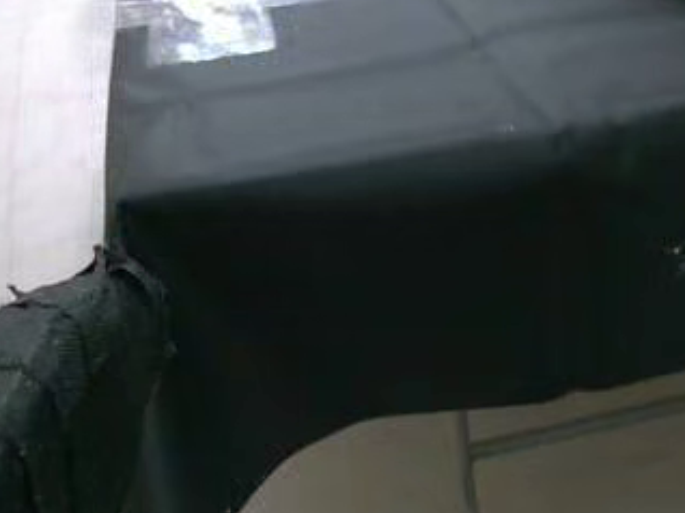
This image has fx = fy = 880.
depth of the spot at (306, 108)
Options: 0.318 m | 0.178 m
0.318 m
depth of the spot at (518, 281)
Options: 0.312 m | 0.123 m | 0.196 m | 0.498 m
0.312 m
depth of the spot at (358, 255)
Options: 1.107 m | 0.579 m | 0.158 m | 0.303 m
0.303 m
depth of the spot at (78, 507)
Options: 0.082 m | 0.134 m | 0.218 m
0.082 m
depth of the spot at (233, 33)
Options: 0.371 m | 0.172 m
0.371 m
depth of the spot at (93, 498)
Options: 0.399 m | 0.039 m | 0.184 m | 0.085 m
0.085 m
